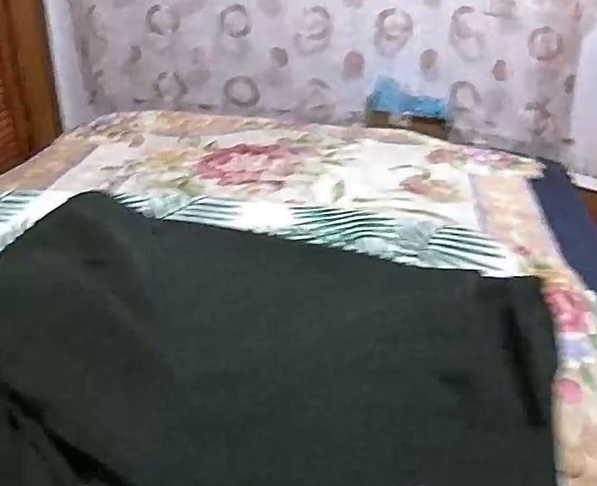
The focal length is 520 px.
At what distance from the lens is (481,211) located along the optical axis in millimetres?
1160

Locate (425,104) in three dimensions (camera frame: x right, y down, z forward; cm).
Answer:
(48.4, -54.5, 199.6)

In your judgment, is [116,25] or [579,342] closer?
[579,342]

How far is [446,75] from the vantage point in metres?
2.015

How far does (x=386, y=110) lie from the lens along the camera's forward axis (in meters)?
1.986

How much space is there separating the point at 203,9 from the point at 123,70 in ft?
1.504

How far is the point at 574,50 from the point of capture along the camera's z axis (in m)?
1.840

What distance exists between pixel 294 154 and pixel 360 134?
0.874 ft

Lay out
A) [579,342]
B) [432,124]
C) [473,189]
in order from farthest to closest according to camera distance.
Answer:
[432,124], [473,189], [579,342]

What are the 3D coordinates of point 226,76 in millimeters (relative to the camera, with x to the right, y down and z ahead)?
(-279, -704, 2176)

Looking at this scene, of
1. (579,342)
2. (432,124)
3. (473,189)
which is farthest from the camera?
(432,124)

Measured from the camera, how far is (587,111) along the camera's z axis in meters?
1.950

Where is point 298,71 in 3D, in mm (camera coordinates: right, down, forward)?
(13, -701, 2123)

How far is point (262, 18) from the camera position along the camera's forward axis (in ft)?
6.700

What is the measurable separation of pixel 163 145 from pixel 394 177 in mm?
626

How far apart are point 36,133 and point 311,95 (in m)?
1.105

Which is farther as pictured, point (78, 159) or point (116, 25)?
point (116, 25)

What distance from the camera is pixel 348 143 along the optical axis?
1.473 meters

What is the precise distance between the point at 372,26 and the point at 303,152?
2.948ft

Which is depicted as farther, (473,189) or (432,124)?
(432,124)

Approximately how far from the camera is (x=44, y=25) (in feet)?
6.790

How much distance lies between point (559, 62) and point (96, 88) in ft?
6.419

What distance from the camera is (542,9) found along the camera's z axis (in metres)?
1.798
